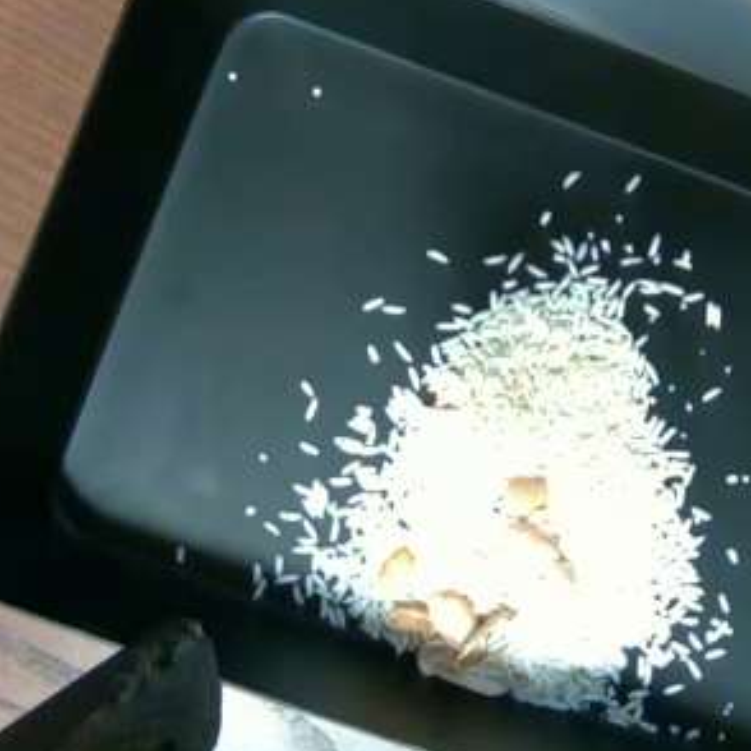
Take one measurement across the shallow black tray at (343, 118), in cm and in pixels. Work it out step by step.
Physical size ≈ 18.7 cm
Edge pixels: (401, 739), (659, 67)
Apparent size = sqrt((659 - 401)^2 + (739 - 67)^2) = 720 px
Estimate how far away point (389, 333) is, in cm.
24.6
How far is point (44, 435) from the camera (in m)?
0.232
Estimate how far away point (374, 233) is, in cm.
24.7
